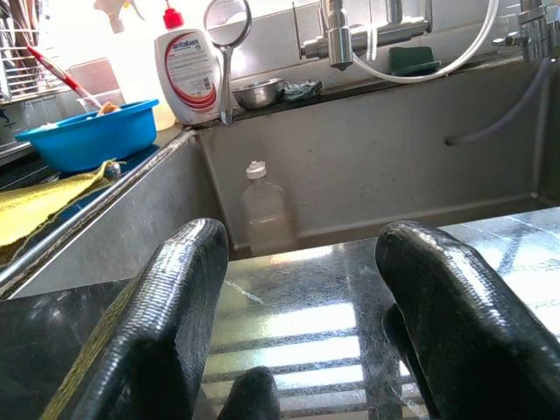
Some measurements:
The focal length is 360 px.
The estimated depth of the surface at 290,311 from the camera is 4.4 inches.
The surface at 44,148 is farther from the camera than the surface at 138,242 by 2.4 inches.
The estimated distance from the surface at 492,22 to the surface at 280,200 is 15.3 inches.
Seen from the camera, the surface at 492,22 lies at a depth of 19.4 inches.
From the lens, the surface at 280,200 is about 20.7 inches away.
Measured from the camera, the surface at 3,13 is 18.0 inches away.
